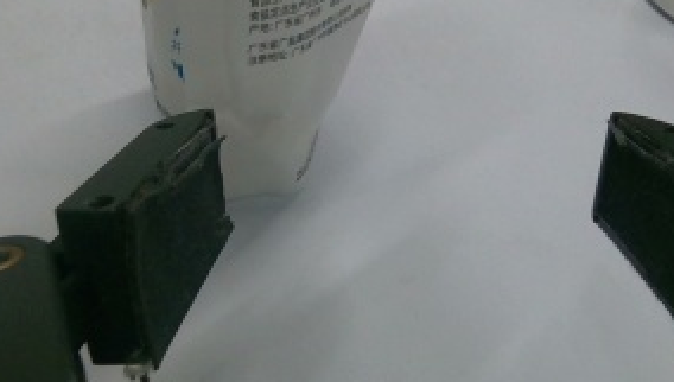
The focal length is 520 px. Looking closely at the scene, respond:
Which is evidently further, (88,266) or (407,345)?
(407,345)

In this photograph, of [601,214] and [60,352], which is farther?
[601,214]

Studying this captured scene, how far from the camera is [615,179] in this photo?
0.305 ft

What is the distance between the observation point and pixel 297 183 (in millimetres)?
155

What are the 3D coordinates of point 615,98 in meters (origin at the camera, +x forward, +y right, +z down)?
(0.214, 0.122, -0.040)

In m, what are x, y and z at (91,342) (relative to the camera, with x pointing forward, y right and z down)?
(0.078, -0.035, 0.022)

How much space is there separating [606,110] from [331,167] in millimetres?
126

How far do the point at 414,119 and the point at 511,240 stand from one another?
5.5cm

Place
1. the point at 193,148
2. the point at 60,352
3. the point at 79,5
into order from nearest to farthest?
the point at 60,352
the point at 193,148
the point at 79,5

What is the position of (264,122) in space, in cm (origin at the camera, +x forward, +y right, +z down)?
(12.3, -1.7, -1.7)

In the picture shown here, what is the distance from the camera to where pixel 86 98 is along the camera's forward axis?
0.545ft

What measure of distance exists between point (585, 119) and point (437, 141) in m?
0.070

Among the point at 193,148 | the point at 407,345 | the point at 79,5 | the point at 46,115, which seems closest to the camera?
the point at 193,148

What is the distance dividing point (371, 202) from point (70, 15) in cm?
12.7

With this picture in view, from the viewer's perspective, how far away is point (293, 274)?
0.468 feet

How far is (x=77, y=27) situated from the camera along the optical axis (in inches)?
7.24

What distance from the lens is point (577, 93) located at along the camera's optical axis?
0.691 ft

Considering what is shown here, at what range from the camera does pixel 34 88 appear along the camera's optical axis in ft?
0.541

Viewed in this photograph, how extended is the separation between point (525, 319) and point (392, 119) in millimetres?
80

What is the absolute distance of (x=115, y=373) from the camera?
0.401 feet

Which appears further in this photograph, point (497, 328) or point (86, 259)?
point (497, 328)

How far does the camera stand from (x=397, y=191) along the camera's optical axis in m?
0.165

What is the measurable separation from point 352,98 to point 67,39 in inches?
3.92
